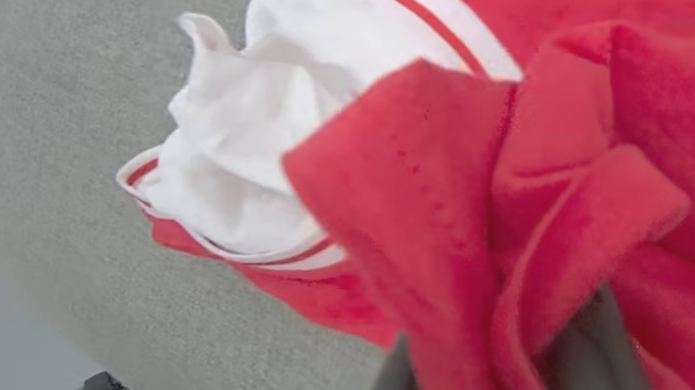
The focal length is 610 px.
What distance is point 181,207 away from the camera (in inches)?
8.27

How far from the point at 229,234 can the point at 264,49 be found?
0.195 ft

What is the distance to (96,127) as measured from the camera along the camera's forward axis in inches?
12.65

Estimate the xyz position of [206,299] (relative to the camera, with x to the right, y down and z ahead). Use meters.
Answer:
(-0.057, 0.043, 0.280)

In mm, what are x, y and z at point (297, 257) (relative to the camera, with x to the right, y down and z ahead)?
(-15, 19, 203)

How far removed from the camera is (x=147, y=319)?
30.4 centimetres

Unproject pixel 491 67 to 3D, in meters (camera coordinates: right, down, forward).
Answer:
(0.041, -0.038, 0.173)

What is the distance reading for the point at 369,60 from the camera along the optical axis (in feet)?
0.624

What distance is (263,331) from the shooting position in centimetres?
26.2

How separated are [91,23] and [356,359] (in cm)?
21.0

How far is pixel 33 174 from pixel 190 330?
132mm

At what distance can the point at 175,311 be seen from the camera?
29.3 centimetres

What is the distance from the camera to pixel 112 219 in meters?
0.315

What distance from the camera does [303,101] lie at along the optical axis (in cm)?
19.0

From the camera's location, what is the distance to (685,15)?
0.515ft
